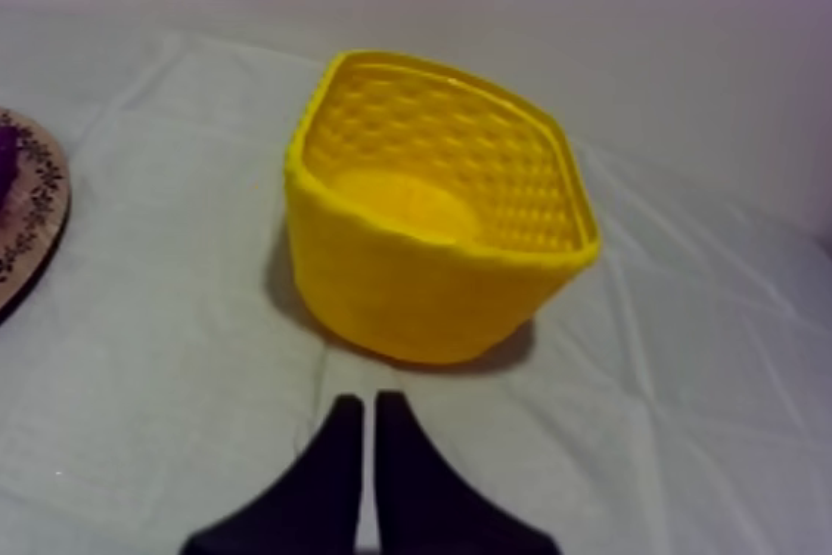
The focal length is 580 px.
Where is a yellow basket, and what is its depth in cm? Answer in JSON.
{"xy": [481, 207], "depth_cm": 46.4}
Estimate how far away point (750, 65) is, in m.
0.574
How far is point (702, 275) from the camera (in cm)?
51.7
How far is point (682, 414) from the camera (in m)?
0.376
